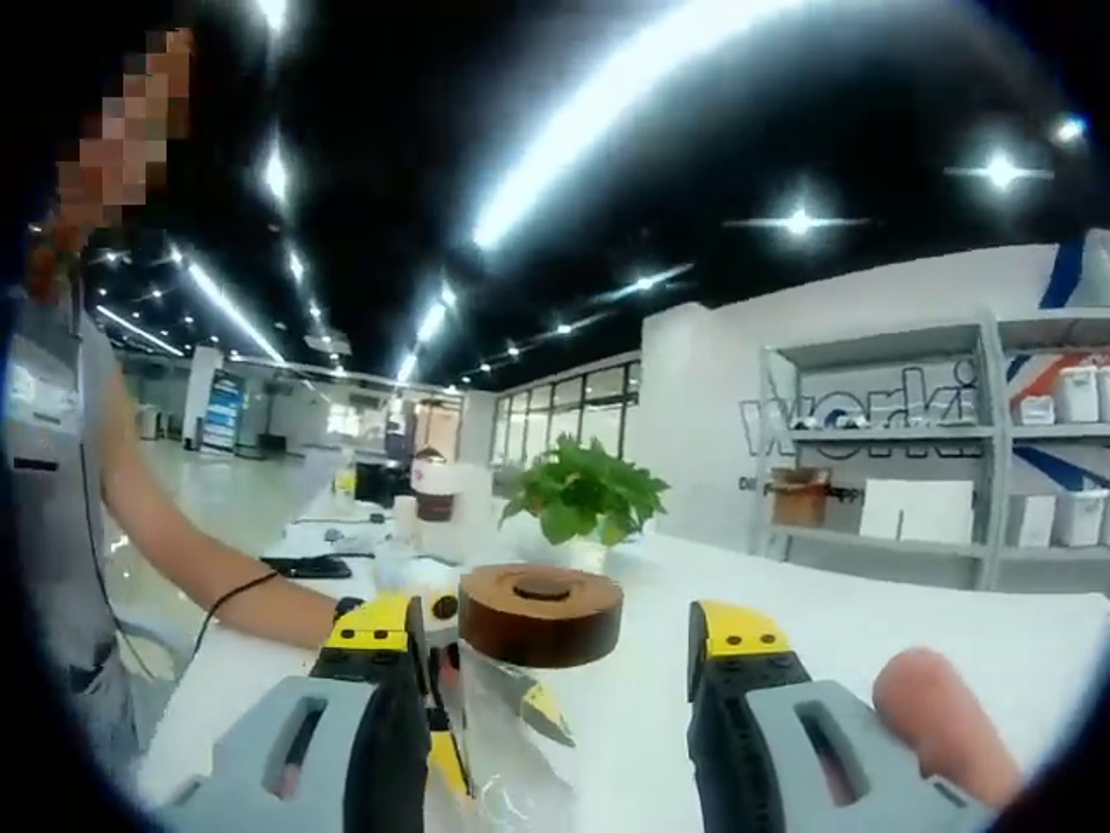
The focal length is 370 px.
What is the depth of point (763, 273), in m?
2.65
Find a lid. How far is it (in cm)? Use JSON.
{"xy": [526, 615], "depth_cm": 13.0}
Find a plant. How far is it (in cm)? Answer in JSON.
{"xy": [580, 490], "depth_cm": 75.0}
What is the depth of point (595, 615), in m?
0.14
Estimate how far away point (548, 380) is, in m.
6.11
